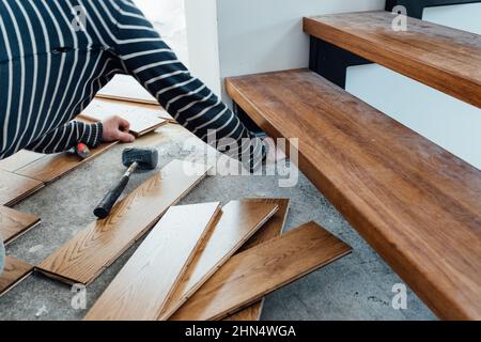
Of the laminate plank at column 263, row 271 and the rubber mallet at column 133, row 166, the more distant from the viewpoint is the rubber mallet.
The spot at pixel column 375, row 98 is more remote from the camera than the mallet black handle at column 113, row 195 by sixty-four centimetres.
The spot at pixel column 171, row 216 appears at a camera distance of one hundred fifty-three centimetres.
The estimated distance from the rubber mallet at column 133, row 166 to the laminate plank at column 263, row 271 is fifty-eight centimetres.
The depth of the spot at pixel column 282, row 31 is two hundred two centimetres.
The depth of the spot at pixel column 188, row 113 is one hundred fifty-four centimetres.
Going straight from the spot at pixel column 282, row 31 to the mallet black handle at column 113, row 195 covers seventy-eight centimetres.
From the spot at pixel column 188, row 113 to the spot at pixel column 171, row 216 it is twenty-five centimetres.
